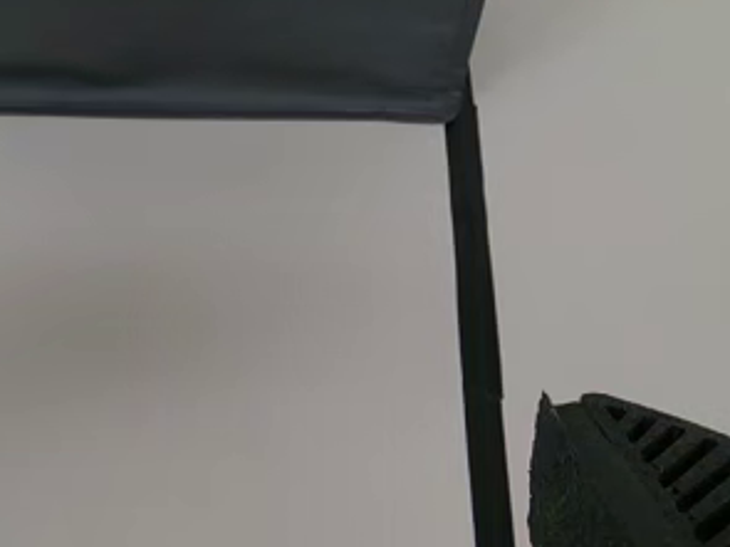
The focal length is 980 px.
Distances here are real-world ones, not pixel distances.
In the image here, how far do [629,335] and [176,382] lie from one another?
226mm

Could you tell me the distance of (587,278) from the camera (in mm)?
514

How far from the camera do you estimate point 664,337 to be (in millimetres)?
500

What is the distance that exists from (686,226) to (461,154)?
0.408 feet

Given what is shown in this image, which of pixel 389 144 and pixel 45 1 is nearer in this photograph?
pixel 45 1

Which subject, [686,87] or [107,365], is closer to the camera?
[107,365]

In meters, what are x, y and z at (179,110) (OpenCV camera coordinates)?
(-0.102, -0.089, 0.534)

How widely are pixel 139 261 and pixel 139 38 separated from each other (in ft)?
0.369

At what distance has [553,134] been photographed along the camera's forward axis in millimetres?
558

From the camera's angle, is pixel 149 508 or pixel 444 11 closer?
pixel 149 508

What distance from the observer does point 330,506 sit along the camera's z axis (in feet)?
1.439

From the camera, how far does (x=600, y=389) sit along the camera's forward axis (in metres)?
0.484

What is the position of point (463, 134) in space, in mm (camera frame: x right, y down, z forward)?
(53, -75, 553)

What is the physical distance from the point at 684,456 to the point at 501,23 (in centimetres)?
52.5

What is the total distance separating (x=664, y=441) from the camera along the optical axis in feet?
0.343

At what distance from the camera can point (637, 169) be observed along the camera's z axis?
55.2 centimetres

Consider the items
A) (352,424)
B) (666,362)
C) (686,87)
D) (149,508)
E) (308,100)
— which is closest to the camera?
(149,508)

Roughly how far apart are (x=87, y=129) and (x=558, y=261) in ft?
0.858

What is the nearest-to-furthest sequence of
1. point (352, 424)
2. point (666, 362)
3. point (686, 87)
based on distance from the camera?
point (352, 424) < point (666, 362) < point (686, 87)

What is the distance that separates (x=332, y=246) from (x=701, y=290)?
190mm

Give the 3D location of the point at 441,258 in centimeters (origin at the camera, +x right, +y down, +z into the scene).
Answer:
(3.9, -0.7, 51.1)

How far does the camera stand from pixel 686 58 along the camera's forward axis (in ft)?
1.955

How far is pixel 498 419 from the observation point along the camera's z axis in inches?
18.46
